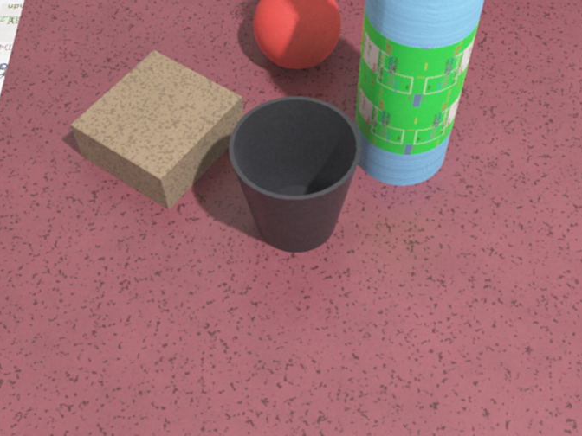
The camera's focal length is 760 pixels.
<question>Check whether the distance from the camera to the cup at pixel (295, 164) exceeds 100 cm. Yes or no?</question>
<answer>no</answer>
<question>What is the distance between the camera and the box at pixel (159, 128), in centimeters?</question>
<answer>approximately 59.1 cm</answer>
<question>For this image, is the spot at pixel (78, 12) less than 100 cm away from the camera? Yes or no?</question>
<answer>yes</answer>
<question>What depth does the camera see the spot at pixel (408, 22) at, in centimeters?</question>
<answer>approximately 46.9 cm</answer>
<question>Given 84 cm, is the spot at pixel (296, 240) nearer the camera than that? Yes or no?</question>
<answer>yes</answer>
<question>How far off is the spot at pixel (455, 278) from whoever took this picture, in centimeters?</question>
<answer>approximately 56.1 cm</answer>
